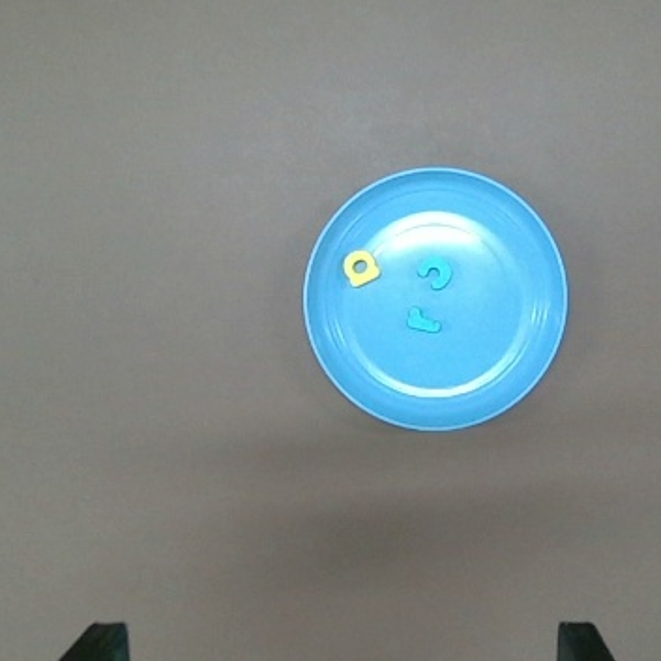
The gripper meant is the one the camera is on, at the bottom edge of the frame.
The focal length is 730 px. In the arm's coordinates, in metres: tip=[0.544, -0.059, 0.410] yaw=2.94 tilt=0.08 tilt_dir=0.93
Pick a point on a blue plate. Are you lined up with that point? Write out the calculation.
Blue plate: at (489, 358)
Spot straight below the gripper: (397, 358)
Offset right in the image ≈ 0.072 m
Offset up in the image ≈ -0.002 m
Image right, in the arm's axes = (cos(yaw), sin(yaw)) = (cos(2.94), sin(2.94)) = (-0.980, 0.200)
Image up, in the arm's axes = (-sin(yaw), cos(yaw)) = (-0.200, -0.980)
Move = offset right · image right + offset up · image up = 0.072 · (-0.980, 0.200) + (-0.002) · (-0.200, -0.980) = (-0.070, 0.016) m
Target = tip + move = (0.544, -0.059) + (-0.070, 0.016) = (0.474, -0.043) m
Length of the move = √((-0.070)² + 0.016²) = 0.072 m
Lined up (within 0.02 m)? 0.072 ≥ 0.02, so no
